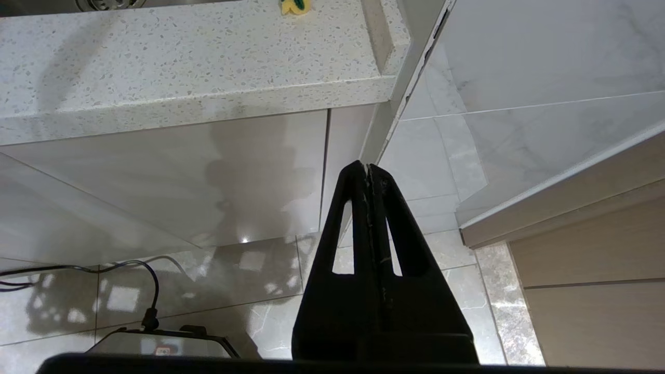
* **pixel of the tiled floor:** (260, 291)
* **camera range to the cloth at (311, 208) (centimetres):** can't see any cloth
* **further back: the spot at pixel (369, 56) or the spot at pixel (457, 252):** spot at pixel (457, 252)
